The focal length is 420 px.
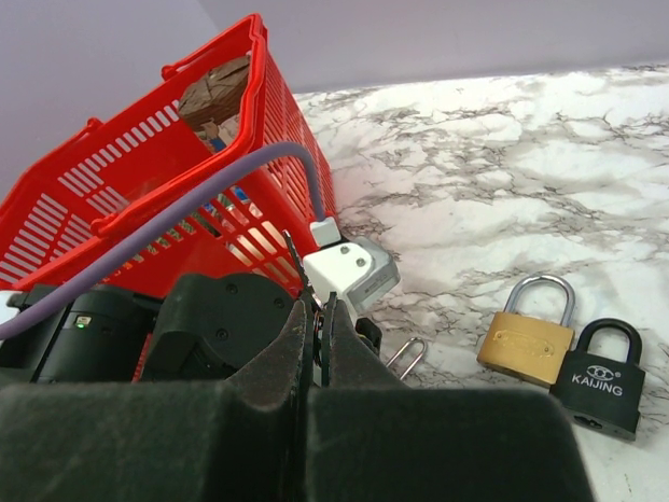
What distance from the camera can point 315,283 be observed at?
29.9cm

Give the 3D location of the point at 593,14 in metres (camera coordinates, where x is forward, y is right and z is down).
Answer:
(0.483, 0.301, -0.275)

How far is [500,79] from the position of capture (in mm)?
604

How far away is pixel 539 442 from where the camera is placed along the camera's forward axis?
0.101ft

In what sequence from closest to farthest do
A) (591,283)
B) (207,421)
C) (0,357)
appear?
1. (207,421)
2. (0,357)
3. (591,283)

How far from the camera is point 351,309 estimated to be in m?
0.281

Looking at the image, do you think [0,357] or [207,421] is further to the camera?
[0,357]

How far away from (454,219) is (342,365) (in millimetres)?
432

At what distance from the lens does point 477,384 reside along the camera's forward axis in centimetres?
36.6

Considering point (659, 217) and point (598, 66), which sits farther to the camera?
point (598, 66)

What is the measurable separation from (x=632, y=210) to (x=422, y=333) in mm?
229

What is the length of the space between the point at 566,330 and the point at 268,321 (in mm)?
255

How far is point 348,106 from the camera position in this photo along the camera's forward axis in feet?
2.545

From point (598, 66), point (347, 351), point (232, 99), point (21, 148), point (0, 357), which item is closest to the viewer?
point (347, 351)

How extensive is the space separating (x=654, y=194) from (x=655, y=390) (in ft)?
0.622

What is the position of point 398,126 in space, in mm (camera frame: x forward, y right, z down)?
(658, 99, -193)

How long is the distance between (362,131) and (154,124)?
32.0 centimetres

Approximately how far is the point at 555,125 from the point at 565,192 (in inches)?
4.37

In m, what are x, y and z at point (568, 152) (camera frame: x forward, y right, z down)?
(0.466, 0.261, -0.110)

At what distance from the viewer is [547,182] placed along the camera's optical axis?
45.6cm

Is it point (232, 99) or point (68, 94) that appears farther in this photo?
point (68, 94)

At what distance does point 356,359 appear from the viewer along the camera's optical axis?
91 mm

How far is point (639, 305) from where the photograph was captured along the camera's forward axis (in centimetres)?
33.8
